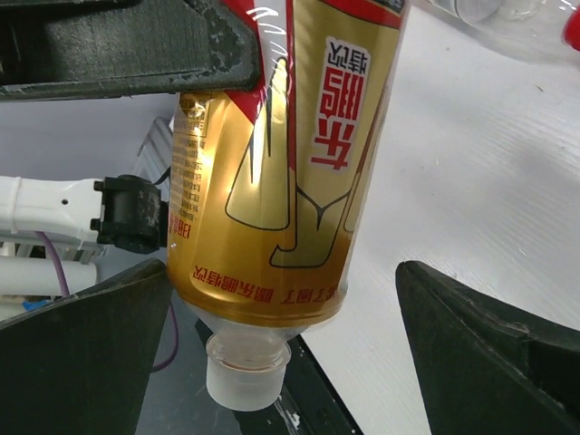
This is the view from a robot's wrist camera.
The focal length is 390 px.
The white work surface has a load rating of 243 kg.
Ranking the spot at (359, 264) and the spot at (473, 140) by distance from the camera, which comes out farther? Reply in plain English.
When the spot at (359, 264) and the spot at (473, 140) are compared by camera distance, the farther is the spot at (359, 264).
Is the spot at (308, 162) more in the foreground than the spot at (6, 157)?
Yep.
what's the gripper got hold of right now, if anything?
It's holding a bottle with a gold and red label.
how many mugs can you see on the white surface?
There are no mugs on the white surface.
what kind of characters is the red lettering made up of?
The red lettering is in Chinese characters.
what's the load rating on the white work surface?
The white work surface is rated for 243 kg.
